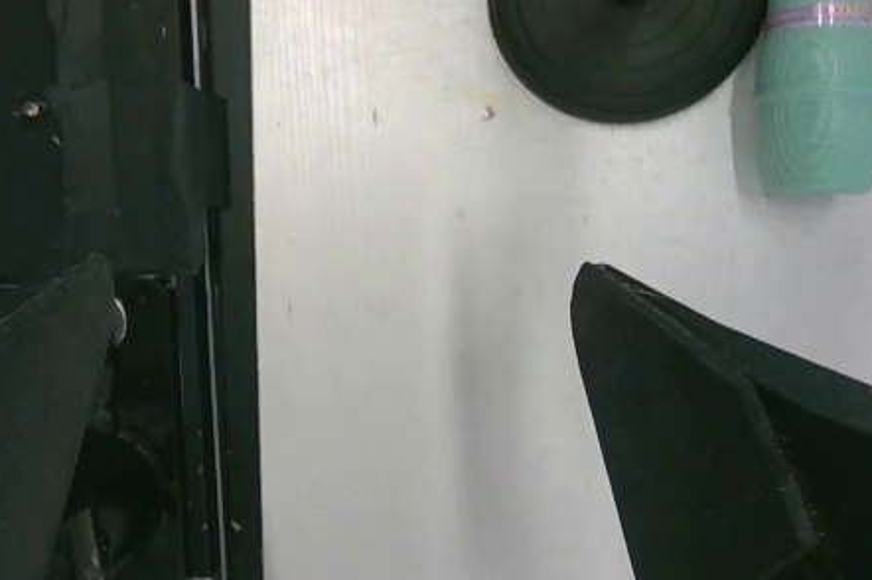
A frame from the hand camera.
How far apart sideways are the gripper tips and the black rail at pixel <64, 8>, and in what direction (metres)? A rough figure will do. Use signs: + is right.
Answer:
-0.14
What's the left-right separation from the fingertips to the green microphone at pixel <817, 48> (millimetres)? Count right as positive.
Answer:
+170
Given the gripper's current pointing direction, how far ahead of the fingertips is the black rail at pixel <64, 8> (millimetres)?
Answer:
219
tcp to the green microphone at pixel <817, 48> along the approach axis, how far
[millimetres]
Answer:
135
